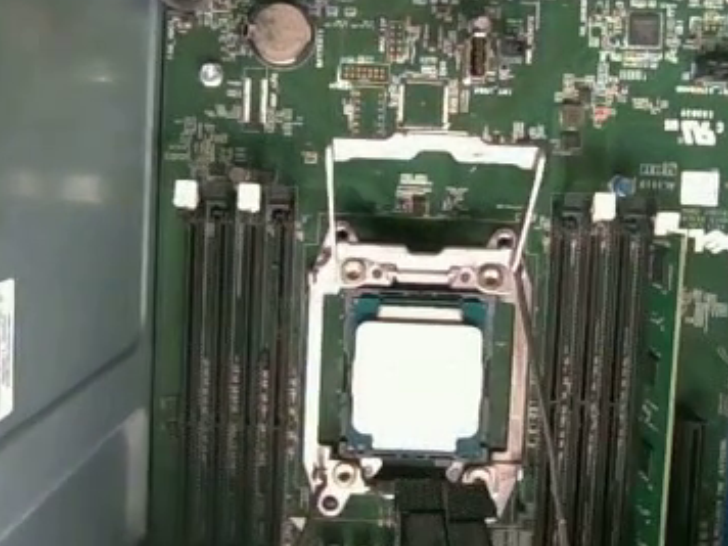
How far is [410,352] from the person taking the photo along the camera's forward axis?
27.9 centimetres

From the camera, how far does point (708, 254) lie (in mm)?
280

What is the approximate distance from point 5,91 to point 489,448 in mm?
197

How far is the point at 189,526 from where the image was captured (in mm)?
299

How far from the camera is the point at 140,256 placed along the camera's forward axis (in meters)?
0.276

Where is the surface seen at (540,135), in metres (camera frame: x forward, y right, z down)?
(0.276, 0.062, -0.048)

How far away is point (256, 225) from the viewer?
279 millimetres

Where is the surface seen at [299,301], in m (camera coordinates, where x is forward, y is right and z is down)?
(0.286, -0.022, 0.010)

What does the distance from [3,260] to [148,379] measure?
11.8 centimetres

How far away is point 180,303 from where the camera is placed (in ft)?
0.944

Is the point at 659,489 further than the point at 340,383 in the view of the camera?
No

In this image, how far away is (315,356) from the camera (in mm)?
288

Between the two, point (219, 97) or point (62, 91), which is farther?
point (219, 97)

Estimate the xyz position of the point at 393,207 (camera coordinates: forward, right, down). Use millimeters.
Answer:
(281, 10, -23)

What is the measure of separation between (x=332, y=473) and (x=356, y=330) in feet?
0.170

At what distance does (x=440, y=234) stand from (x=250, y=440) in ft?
0.323

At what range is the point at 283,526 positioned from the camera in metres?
0.298

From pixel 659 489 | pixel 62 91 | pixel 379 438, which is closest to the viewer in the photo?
pixel 62 91

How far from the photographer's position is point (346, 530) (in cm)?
29.7

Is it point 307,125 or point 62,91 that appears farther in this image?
point 307,125

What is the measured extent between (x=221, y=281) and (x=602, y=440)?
0.145 metres

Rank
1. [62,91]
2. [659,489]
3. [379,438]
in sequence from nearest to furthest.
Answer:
[62,91], [659,489], [379,438]

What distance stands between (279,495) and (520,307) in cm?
10.9
